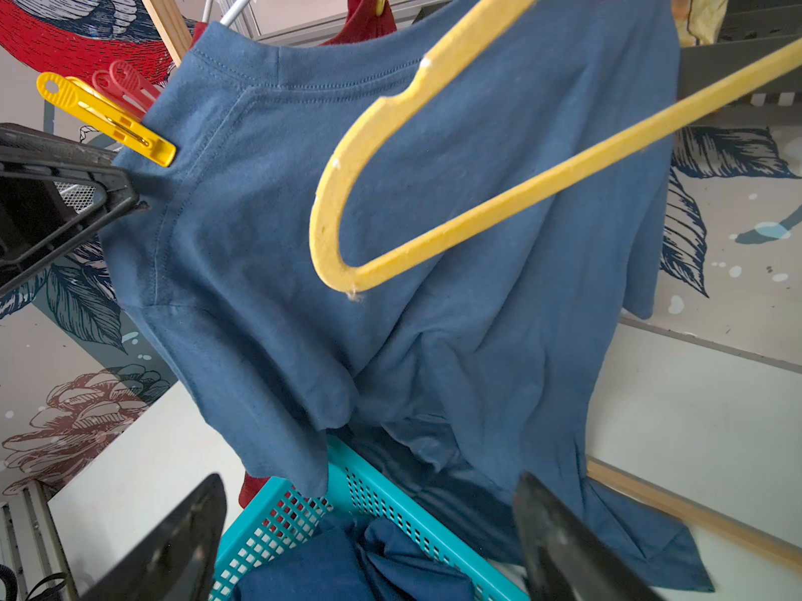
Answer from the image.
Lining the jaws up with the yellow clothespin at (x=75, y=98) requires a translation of 0.143 m to the left and 0.095 m up.
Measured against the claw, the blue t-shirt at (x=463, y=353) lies right.
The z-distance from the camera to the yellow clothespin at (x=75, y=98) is 0.163 m.
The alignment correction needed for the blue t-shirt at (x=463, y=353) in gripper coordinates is 0.095 m to the right and 0.112 m down.
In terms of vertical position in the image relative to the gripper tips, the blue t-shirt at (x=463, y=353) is further up.
